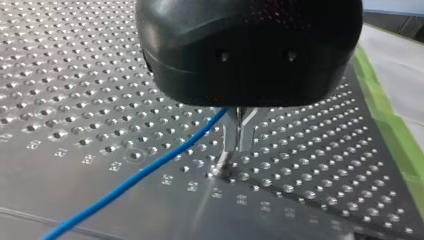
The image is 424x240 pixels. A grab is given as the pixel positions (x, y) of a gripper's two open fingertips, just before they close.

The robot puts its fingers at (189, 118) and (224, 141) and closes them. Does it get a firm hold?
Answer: Yes

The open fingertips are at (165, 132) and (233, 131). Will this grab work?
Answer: Yes

